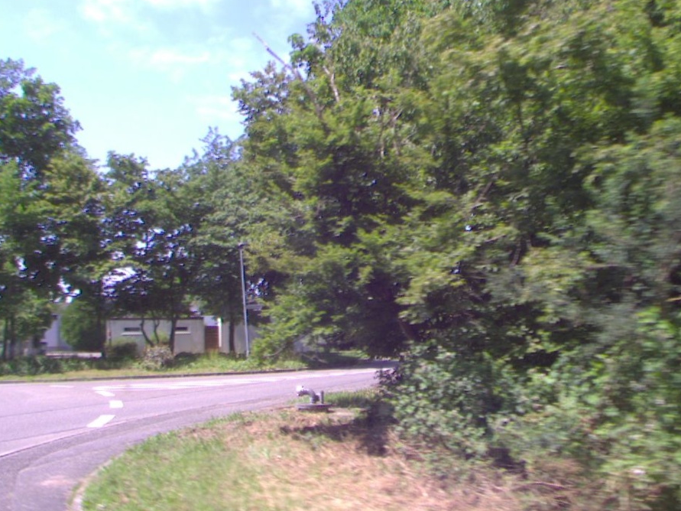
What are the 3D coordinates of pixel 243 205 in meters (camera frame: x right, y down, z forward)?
(-4.23, -2.04, 33.18)

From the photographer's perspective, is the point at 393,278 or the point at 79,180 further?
the point at 79,180

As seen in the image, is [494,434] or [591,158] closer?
[591,158]

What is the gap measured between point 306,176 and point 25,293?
20670 millimetres

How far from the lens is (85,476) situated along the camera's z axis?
7.11 meters

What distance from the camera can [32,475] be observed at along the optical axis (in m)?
7.39

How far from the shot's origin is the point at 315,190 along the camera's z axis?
11.4m

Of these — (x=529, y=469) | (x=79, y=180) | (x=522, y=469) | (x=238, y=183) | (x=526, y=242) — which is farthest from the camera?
(x=238, y=183)

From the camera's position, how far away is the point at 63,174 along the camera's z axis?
3107 centimetres

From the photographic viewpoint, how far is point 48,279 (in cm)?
3616

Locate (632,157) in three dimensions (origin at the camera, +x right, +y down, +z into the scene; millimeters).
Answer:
(2786, -889, 7239)

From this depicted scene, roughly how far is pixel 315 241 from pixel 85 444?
4500 mm

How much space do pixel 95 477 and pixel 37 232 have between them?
1048 inches

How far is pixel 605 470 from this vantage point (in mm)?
6986

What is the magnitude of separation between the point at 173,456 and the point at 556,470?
168 inches

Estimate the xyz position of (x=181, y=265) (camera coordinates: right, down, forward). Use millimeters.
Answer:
(-7144, 455, 33980)

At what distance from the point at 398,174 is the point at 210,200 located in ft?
81.8

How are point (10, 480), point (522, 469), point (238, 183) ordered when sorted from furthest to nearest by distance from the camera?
point (238, 183)
point (522, 469)
point (10, 480)

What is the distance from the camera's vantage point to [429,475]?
8648 millimetres

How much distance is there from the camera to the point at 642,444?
658 centimetres

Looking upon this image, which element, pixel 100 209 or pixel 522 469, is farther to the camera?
pixel 100 209

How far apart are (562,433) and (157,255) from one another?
2894cm

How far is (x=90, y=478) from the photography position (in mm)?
7045
